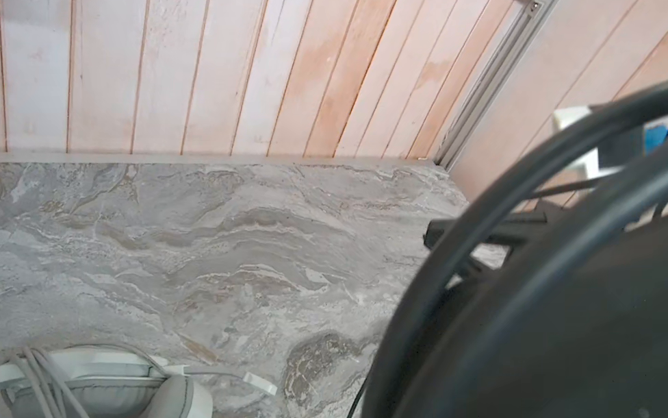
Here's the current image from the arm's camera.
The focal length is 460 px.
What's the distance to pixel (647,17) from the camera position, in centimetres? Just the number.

68.5

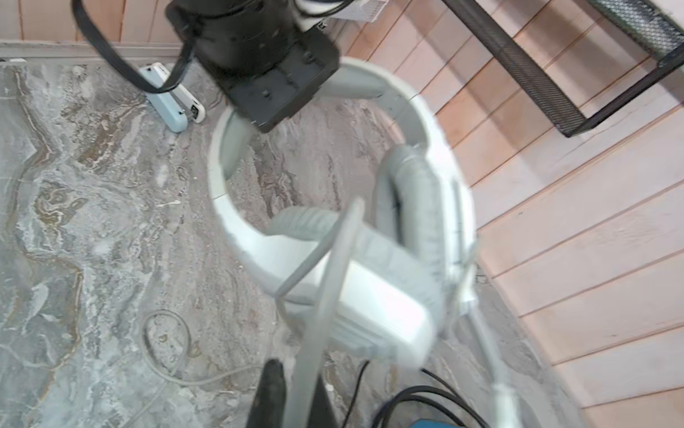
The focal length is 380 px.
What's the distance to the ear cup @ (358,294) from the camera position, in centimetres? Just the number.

19.7

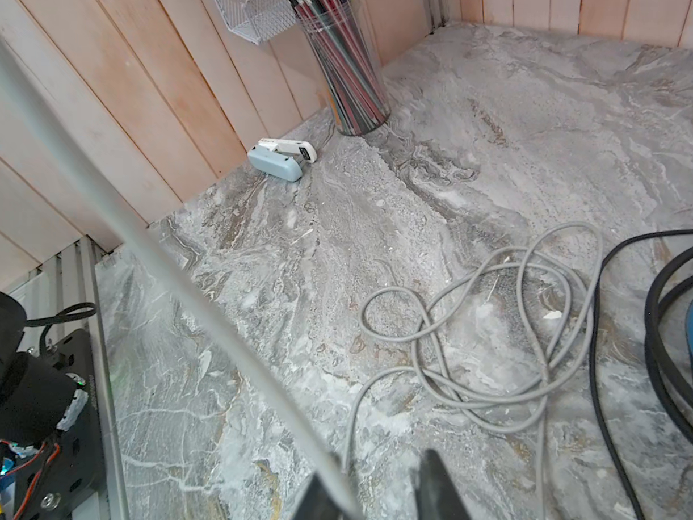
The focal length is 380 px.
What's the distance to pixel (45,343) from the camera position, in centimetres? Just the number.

45.0

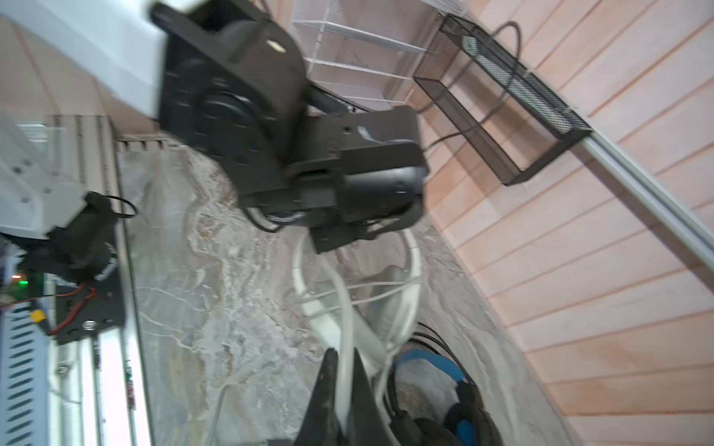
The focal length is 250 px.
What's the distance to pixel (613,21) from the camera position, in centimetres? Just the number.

44.2

